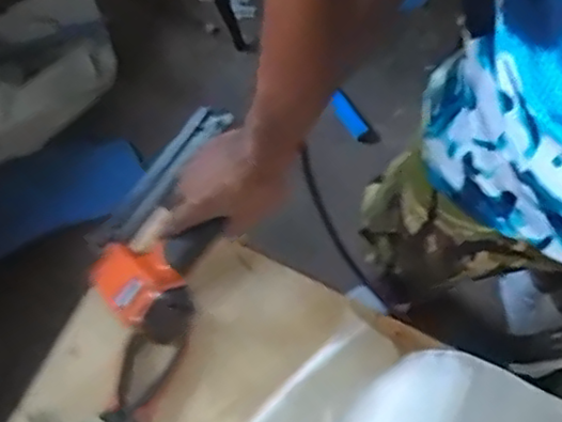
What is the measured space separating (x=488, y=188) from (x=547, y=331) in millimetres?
793

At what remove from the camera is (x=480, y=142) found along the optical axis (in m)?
0.49

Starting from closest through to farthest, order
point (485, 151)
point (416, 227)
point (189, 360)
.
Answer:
point (485, 151) < point (416, 227) < point (189, 360)

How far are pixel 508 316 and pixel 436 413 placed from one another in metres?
0.64

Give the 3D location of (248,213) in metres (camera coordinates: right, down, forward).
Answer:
(-0.029, 0.002, 0.624)

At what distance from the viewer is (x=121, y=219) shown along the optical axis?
735 millimetres

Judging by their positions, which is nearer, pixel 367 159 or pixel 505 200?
pixel 505 200

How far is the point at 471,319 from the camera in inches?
46.47

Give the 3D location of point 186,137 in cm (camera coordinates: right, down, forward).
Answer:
(-10.0, -7.8, 73.0)

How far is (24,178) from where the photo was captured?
1.38 meters

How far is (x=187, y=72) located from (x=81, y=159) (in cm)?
29.3

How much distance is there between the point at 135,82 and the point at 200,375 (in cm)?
87.8

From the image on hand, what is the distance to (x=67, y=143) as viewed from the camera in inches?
56.23

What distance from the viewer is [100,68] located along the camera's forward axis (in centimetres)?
139.0

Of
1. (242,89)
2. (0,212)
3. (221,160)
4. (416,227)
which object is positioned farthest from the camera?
(242,89)

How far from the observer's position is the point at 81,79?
1.38m

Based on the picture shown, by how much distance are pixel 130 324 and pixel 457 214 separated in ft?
1.03

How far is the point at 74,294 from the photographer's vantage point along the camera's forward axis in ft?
5.04

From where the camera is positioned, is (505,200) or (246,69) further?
(246,69)

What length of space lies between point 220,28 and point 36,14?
1.283ft

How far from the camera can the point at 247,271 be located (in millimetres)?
764

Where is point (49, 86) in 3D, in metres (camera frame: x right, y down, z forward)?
(-0.452, -0.245, 1.357)
